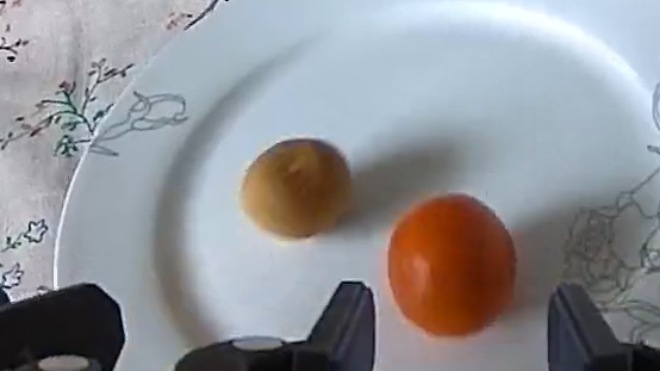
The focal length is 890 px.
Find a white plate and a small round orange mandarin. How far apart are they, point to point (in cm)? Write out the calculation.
White plate: at (542, 76), depth ~ 26.7 cm
Small round orange mandarin: at (450, 249), depth ~ 20.0 cm
Difference across the image ~ 4.9 cm
Depth difference = 26.7 - 20.0 = 6.7 cm
Distance = sqrt(difference across the image**2 + depth difference**2) = sqrt(4.9**2 + 6.7**2) = 8.3 cm
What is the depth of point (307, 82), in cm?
28.3
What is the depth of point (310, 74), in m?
0.285
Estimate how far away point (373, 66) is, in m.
0.282
